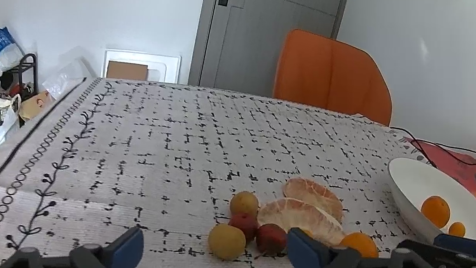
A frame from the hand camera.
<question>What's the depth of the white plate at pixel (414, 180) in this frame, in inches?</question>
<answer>14.2 in</answer>
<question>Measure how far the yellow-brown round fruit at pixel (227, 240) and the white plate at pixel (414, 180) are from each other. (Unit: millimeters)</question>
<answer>330 mm</answer>
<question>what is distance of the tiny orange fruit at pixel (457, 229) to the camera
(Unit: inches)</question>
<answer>10.2 in</answer>
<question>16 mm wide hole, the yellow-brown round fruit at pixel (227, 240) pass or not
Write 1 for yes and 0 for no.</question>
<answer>0</answer>
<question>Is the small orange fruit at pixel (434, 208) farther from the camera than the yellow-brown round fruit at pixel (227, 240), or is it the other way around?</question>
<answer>The small orange fruit</answer>
